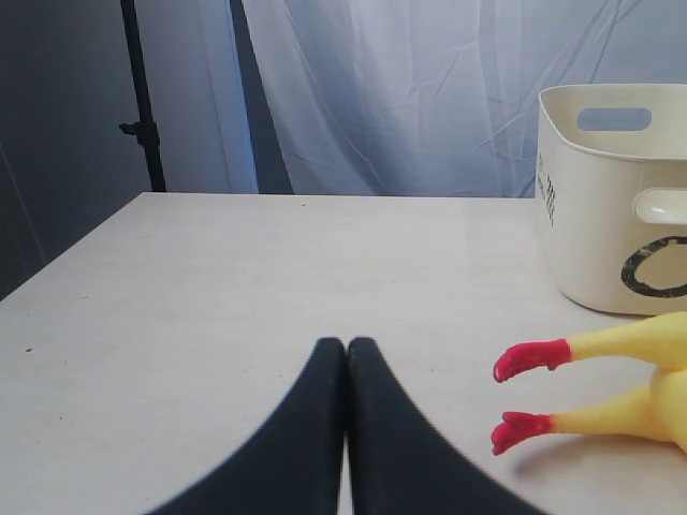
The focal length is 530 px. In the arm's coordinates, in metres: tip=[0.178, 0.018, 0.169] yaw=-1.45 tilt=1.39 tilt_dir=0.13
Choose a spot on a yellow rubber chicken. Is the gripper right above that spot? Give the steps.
Yellow rubber chicken: at (652, 410)
Going straight down, the gripper lands: below the picture
Error right in the picture ≈ 0.176 m
Error up in the picture ≈ 0.131 m
Picture right, in the arm's axes = (cos(yaw), sin(yaw)) = (cos(-1.45), sin(-1.45)) = (0.121, -0.993)
Picture up, in the arm's axes = (-sin(yaw), cos(yaw)) = (0.993, 0.121)
Move = error right · picture right + error up · picture up = 0.176 · (0.121, -0.993) + 0.131 · (0.993, 0.121) = (0.151, -0.159) m
Target = tip + move = (0.178, 0.018) + (0.151, -0.159) = (0.329, -0.141) m
Distance to move = √(0.151² + (-0.159)²) = 0.219 m
Lined up (within 0.02 m)? 0.219 ≥ 0.02, so no
